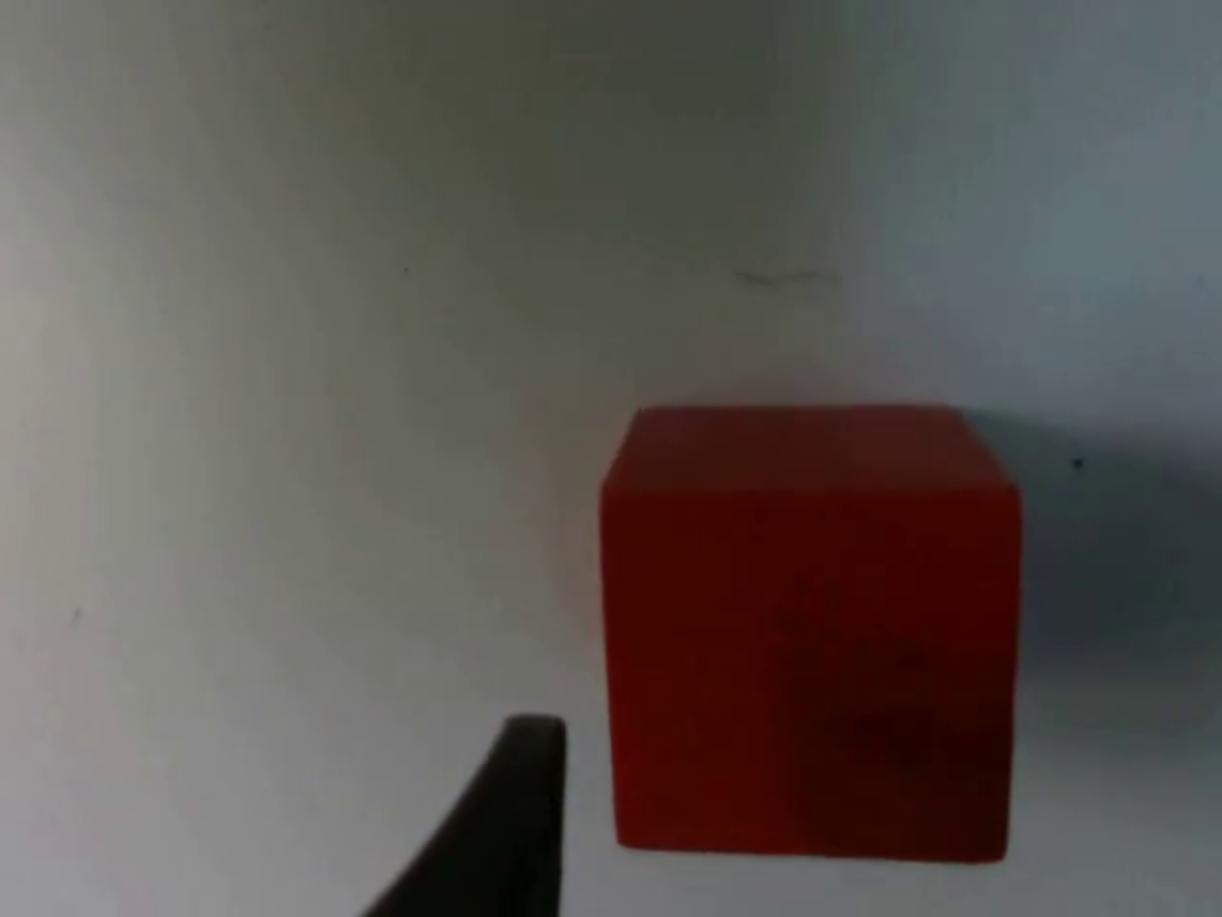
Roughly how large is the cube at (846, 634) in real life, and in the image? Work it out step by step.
Real span: about 4.9 cm
Edges: (606, 634), (1016, 634)
Span in pixels = 1016 - 606 = 410 px
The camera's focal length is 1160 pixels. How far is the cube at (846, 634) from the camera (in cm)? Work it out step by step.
Depth = focal length * real span / span in pixels = 1160 * 4.9 / 410 = 13.9 cm
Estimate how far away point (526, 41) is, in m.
0.18
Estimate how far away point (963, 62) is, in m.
0.17
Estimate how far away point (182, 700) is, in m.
0.21
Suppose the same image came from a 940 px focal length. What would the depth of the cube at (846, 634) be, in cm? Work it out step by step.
Depth = focal length * real span / span in pixels = 940 * 4.9 / 410 = 11.2 cm
